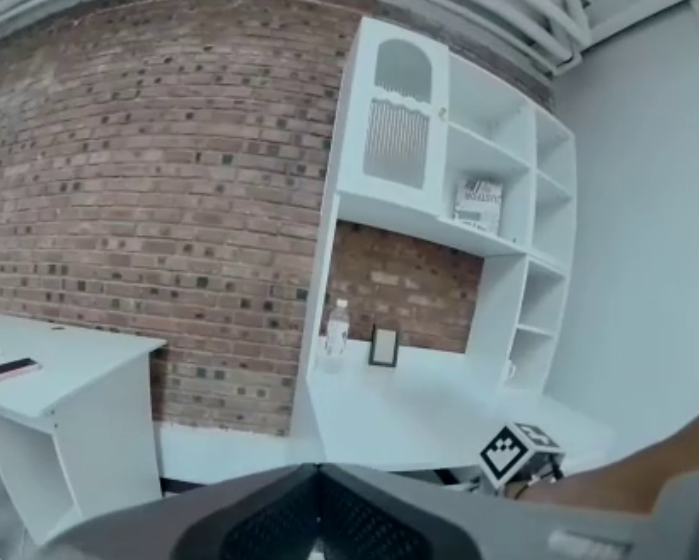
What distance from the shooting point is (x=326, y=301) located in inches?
38.35

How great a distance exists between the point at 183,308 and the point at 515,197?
4.319 ft

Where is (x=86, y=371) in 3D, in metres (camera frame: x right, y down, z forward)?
(-0.645, 0.199, 0.409)

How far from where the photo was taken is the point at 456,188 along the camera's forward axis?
102.8 cm

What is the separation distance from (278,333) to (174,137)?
87.5cm

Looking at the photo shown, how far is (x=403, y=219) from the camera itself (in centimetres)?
81.8

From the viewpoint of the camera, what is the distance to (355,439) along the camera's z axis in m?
0.40

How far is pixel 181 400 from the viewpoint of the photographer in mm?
816

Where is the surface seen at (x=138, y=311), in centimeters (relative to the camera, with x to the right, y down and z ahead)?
(-79.6, 9.2, 78.1)

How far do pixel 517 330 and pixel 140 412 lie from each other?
1564mm

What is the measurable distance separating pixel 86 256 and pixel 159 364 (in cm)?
54.0

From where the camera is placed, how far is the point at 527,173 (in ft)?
2.88

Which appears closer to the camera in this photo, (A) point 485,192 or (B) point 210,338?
(B) point 210,338

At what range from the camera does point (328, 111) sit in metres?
0.97

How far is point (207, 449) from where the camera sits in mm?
804

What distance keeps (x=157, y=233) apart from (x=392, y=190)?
32.54 inches

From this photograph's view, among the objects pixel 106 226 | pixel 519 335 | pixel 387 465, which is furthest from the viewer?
pixel 519 335

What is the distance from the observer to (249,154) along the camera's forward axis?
89.8cm

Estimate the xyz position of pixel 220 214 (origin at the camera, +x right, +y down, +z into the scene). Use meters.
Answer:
(-0.461, -0.255, 0.873)

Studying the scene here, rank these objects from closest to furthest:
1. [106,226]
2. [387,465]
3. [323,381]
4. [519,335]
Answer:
[387,465], [323,381], [106,226], [519,335]

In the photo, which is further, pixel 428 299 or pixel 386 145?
pixel 428 299

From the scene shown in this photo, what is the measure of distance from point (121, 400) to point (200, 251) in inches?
22.52

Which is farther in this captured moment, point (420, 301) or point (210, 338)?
point (420, 301)
